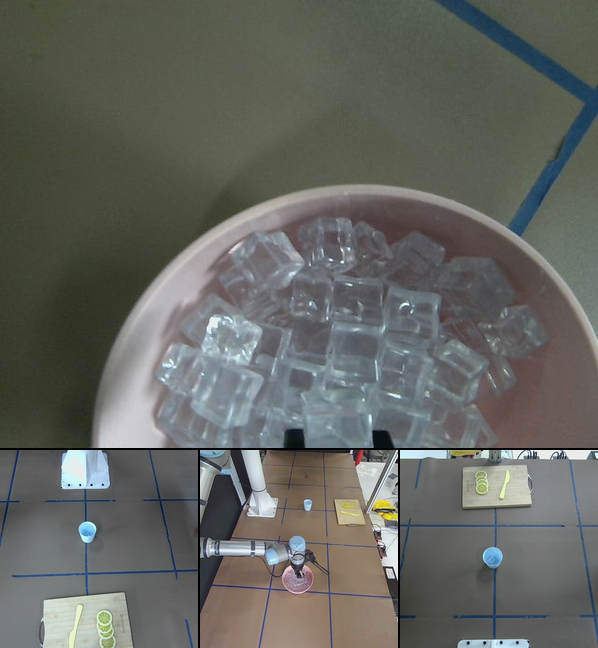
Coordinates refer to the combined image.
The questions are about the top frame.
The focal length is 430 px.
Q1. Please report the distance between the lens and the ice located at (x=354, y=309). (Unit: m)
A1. approx. 0.202m

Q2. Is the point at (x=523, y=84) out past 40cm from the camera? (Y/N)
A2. N

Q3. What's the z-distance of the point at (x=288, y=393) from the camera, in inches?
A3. approx. 7.9in

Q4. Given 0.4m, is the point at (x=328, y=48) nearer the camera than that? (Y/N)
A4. Y

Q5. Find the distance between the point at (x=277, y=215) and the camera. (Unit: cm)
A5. approx. 17.5cm

